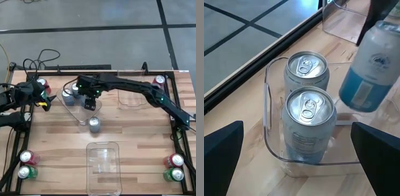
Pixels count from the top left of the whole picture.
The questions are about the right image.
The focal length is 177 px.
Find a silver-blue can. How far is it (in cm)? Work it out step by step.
Position in the image: (376, 65)
Opposite edges: (355, 55), (398, 78)
Apparent span = sqrt((398 - 355)^2 + (78 - 55)^2) = 49 px
True span ≈ 5.6 cm
Distance from the camera = focal length * true span / apparent span = 177 * 5.6 / 49 = 20.2 cm
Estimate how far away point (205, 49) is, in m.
2.056
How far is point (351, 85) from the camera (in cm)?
23.1
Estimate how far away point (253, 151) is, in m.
0.304
